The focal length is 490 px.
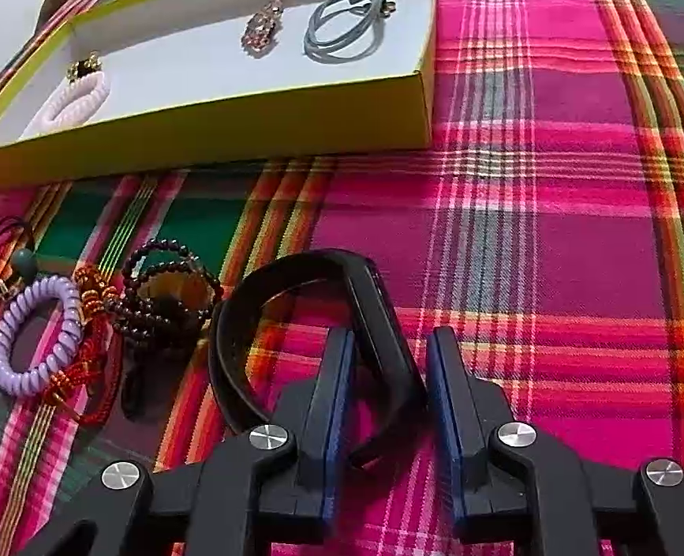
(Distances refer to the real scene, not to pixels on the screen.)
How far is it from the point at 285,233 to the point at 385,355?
0.223ft

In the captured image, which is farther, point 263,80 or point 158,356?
point 263,80

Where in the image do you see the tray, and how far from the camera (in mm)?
(201, 144), 184 mm

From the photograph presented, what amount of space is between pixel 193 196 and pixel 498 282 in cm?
12.3

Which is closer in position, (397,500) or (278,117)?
(397,500)

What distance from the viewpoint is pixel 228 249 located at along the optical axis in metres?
0.170

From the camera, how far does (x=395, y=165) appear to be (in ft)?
0.559

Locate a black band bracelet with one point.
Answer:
[304,272]

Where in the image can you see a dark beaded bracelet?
(166, 288)

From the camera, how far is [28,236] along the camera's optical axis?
8.07 inches

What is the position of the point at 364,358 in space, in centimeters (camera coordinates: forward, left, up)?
(12.3, -0.6, -2.0)

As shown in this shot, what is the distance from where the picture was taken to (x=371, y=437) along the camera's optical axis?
11.0 centimetres

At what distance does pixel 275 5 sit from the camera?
0.248 meters

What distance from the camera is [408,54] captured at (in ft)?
0.664

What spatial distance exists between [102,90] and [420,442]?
26.2 cm

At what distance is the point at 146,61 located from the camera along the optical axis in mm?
270

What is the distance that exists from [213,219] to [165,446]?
8.6cm

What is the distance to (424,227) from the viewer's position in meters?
0.154

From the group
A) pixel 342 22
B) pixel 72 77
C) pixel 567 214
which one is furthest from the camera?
pixel 72 77

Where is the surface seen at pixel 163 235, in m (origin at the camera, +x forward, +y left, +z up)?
(0.183, 0.071, 0.015)

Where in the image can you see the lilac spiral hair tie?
[39, 336]
